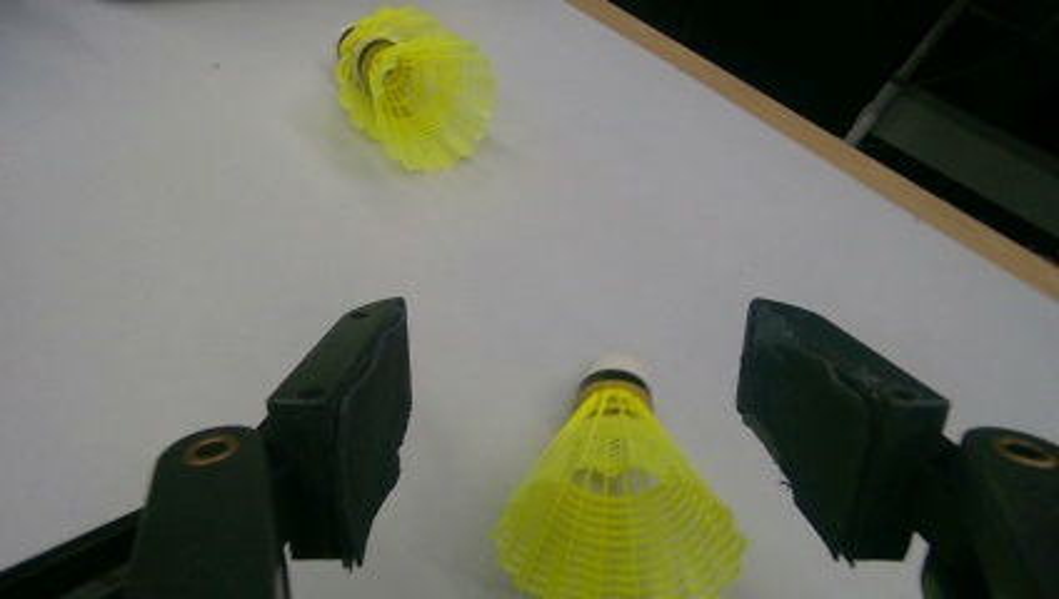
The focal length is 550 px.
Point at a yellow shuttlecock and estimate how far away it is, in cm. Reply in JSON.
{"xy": [413, 71], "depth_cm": 26.7}
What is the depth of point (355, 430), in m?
0.07
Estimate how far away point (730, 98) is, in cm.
45.4
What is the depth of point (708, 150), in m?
0.35
